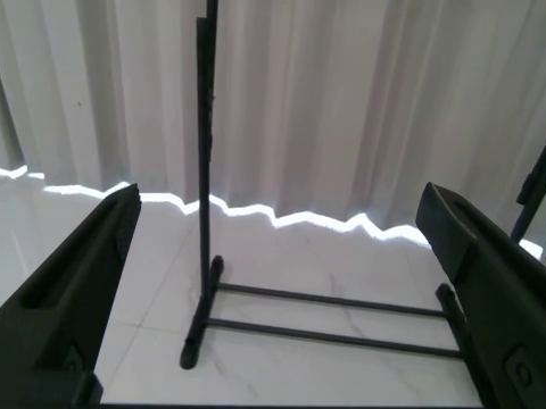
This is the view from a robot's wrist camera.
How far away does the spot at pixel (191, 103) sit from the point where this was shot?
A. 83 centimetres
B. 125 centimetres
B.

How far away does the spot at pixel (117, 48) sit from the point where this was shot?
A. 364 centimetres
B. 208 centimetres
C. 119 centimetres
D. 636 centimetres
C.

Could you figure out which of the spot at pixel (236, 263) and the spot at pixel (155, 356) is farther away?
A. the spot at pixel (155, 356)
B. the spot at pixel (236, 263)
B.

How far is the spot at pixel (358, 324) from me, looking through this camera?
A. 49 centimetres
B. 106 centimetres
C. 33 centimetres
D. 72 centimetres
B.

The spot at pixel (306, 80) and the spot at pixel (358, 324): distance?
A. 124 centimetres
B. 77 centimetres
B.

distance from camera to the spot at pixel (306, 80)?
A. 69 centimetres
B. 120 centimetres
B.

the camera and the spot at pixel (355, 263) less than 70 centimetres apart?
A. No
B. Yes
A.

